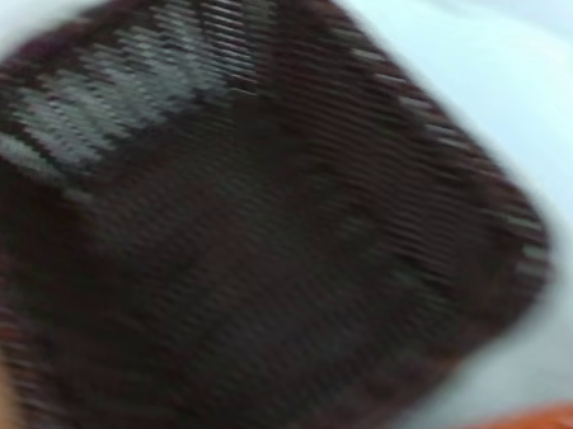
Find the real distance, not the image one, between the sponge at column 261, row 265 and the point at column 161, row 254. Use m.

I don't see the sponge anywhere in the frame.

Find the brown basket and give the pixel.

column 234, row 241

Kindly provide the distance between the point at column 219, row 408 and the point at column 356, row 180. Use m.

0.137 meters

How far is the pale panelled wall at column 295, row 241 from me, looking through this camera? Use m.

There isn't a pale panelled wall in this view.

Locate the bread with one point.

This photo doesn't show any bread.

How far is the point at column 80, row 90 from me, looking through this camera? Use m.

0.442 meters

